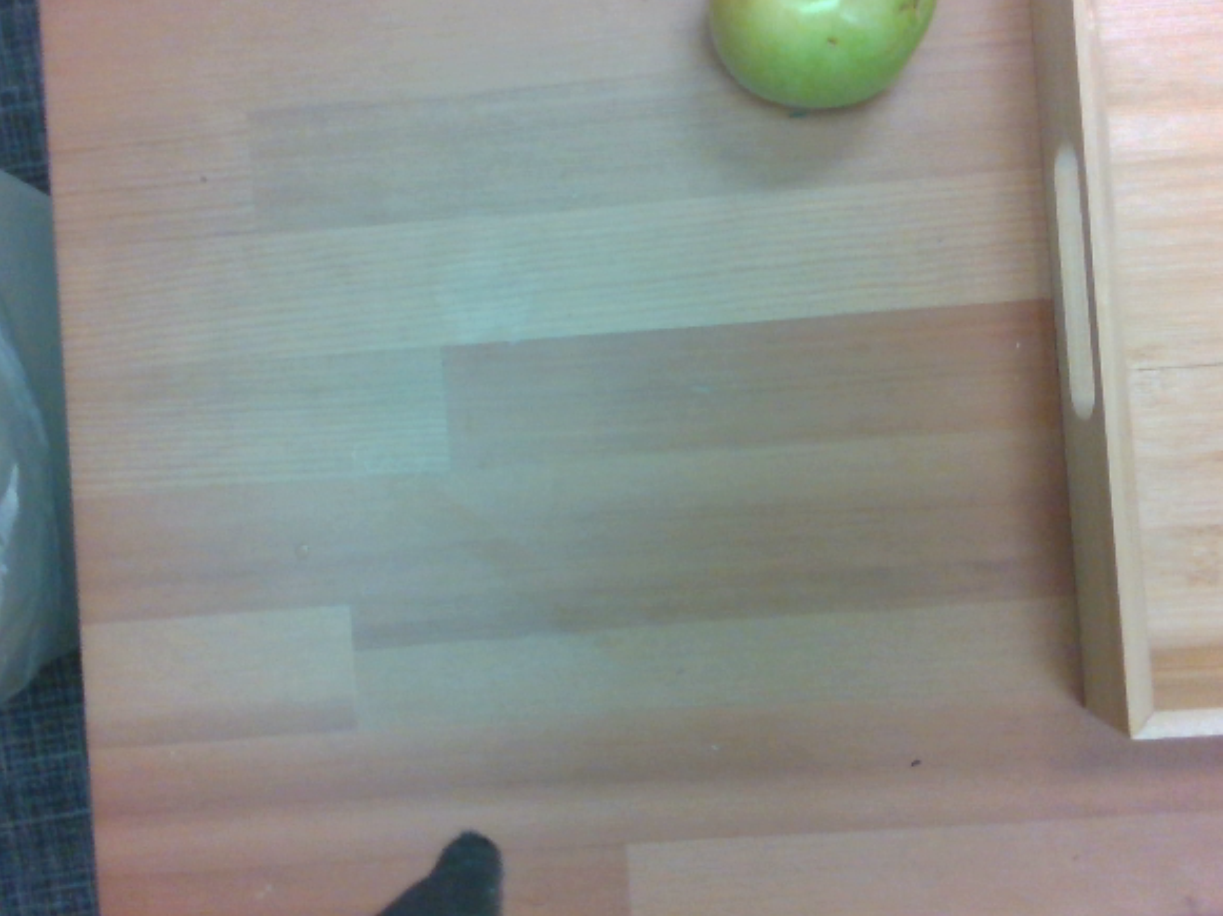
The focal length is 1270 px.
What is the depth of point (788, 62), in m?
0.339
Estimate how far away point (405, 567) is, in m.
0.371
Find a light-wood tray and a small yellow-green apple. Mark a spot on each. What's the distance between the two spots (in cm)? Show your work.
Light-wood tray: at (1118, 329), depth ≈ 32.9 cm
Small yellow-green apple: at (824, 3), depth ≈ 33.0 cm
Difference across the image ≈ 11.3 cm
Depth difference = 33.0 − 32.9 = 0.1 cm
Distance = √(difference across the image² + depth difference²) = √(11.3² + 0.1²) = 11.3 cm
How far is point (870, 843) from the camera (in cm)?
36.3
